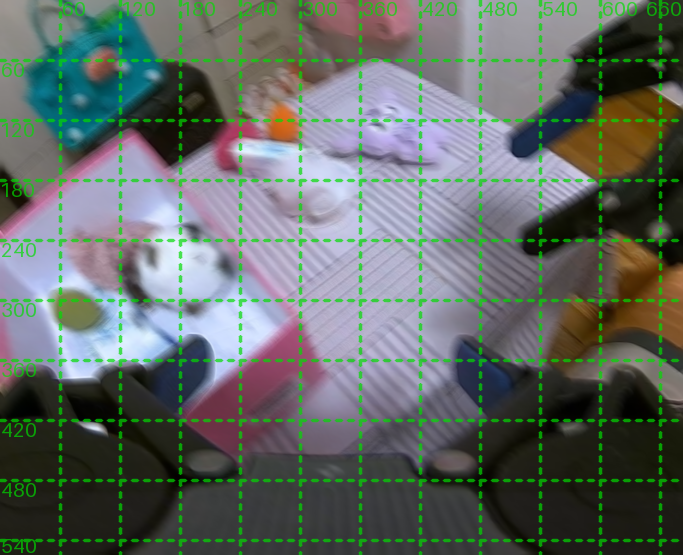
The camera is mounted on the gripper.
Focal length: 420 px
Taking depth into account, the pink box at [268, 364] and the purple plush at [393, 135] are 277 millimetres apart.
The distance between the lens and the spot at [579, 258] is 349 millimetres.
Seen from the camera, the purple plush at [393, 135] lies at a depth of 403 millimetres.
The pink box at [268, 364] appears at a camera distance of 227 millimetres.
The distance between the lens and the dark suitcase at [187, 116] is 888 millimetres.
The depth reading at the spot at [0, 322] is 255 millimetres.
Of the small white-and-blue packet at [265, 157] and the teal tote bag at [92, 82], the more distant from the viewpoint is the teal tote bag.
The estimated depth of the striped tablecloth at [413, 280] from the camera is 346 millimetres.
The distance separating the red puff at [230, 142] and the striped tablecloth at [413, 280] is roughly 248 millimetres.
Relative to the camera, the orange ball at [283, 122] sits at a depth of 432 millimetres.
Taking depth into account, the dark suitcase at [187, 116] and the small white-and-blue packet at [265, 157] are 628 millimetres apart.
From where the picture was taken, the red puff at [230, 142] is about 426 millimetres away.
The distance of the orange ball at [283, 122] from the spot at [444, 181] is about 186 millimetres.
